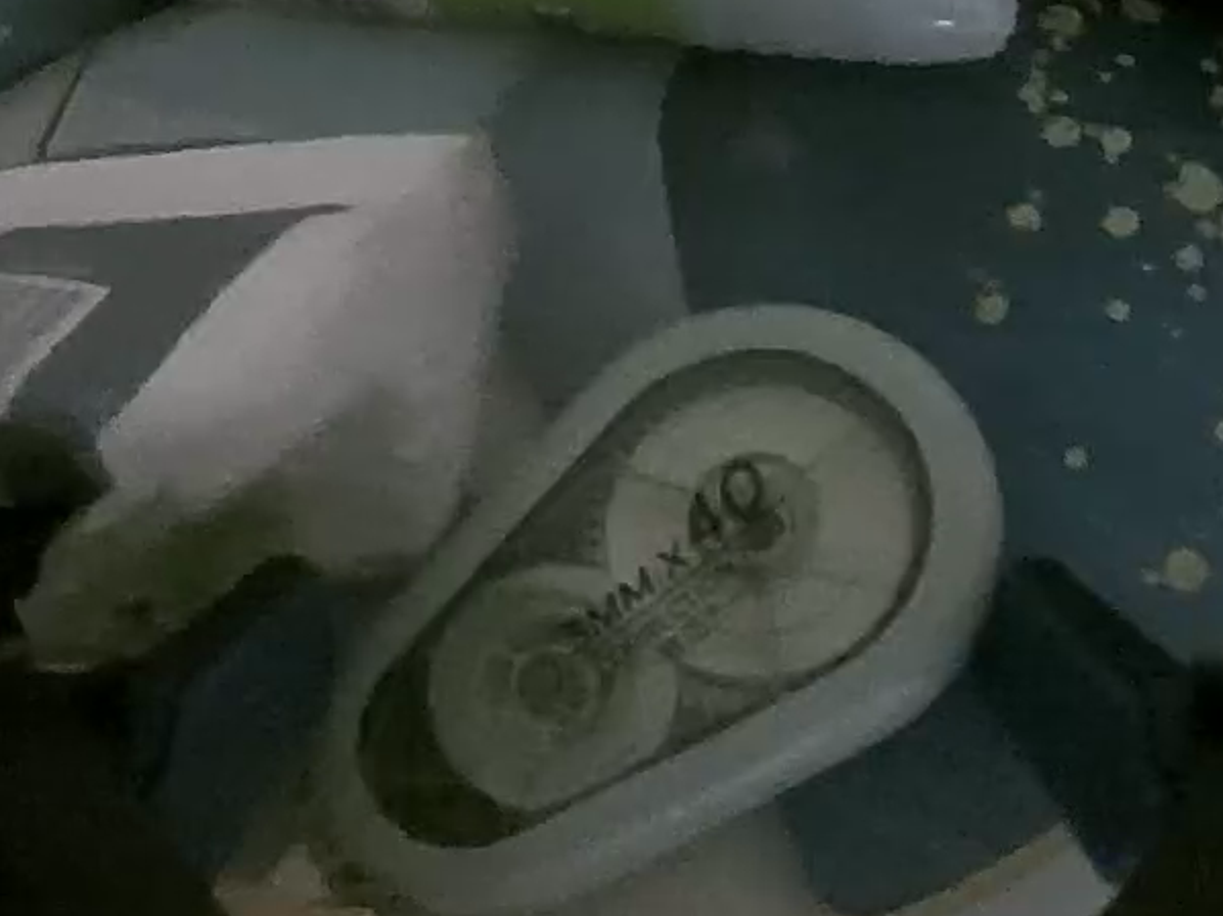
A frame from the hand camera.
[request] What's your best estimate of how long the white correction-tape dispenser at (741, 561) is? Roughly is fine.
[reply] approx. 7 cm
